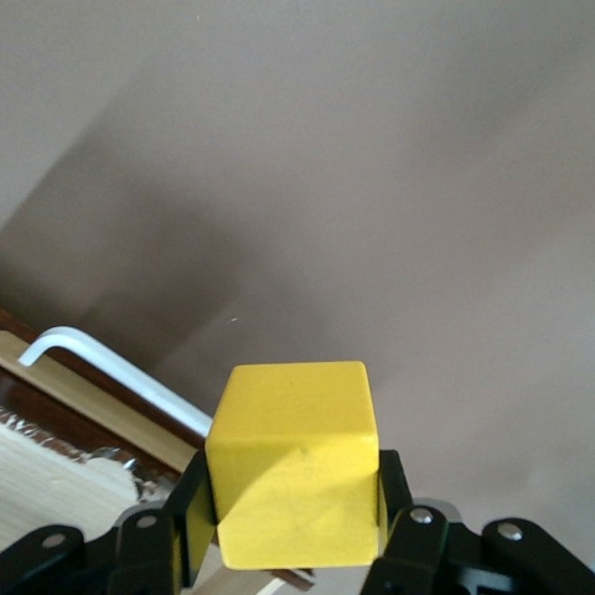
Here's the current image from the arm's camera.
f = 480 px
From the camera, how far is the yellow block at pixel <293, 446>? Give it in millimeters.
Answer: Roughly 140 mm.
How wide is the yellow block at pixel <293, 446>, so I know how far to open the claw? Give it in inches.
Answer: Roughly 2.0 in.
